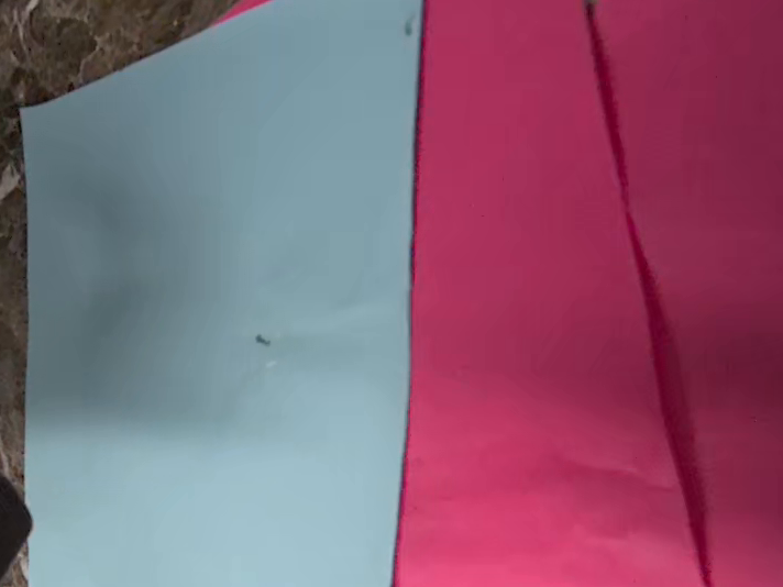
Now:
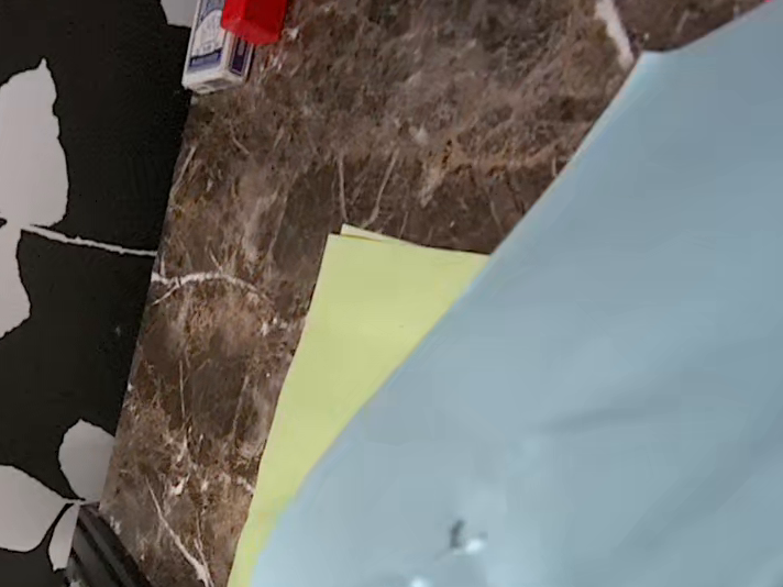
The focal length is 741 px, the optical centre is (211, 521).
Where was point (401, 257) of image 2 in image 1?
out of view
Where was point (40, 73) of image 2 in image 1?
out of view
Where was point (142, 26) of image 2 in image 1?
out of view
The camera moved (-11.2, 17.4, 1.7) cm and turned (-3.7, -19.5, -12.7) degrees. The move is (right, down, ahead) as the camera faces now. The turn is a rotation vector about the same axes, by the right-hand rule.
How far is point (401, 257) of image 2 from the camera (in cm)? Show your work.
Match in image 1: out of view, so can't triangulate
Estimated depth ≈ 34.2 cm
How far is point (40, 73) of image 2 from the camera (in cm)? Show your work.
Match in image 1: out of view, so can't triangulate
Estimated depth ≈ 54.3 cm
